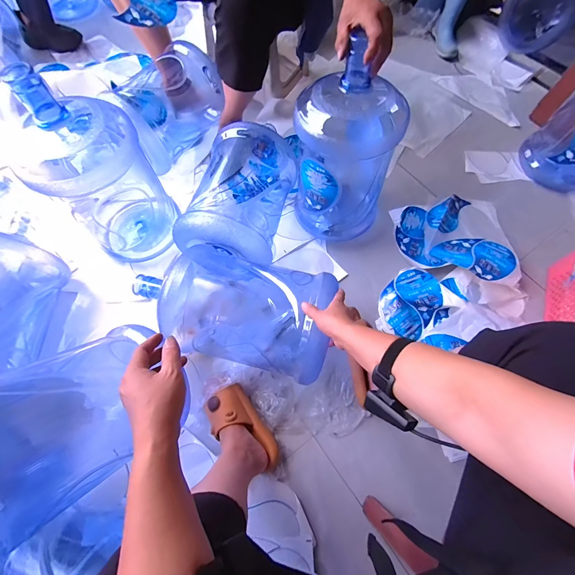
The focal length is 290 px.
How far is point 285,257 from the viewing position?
3.031ft

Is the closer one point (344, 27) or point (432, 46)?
point (344, 27)

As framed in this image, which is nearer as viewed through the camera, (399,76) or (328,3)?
(328,3)

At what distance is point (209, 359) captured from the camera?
78.1 centimetres

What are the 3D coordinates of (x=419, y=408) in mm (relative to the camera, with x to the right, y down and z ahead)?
(155, 142, 343)

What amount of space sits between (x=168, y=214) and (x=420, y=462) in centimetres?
95.9

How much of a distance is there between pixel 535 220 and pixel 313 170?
86.9 centimetres

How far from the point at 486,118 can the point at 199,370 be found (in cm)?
143.1

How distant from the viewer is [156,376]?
0.316 meters

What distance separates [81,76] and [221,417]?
1183mm

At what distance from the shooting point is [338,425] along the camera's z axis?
731 mm

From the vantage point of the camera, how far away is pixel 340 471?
0.694m

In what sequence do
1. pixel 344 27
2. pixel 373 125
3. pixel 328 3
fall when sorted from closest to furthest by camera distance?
pixel 344 27, pixel 373 125, pixel 328 3

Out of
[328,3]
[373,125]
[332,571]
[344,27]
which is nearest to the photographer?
[344,27]

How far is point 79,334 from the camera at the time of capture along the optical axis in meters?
0.834

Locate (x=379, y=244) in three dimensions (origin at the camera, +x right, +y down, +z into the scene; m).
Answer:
(0.297, -0.140, 0.947)

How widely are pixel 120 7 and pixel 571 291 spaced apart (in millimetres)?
1550

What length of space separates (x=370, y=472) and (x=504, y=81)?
1.584m

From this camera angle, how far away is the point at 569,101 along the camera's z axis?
928 millimetres

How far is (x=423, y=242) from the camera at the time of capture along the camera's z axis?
949 mm

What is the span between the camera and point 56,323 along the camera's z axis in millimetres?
818

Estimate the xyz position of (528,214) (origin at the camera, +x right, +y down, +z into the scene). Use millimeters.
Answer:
(851, -257, 1032)

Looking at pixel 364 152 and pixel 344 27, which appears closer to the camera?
pixel 344 27
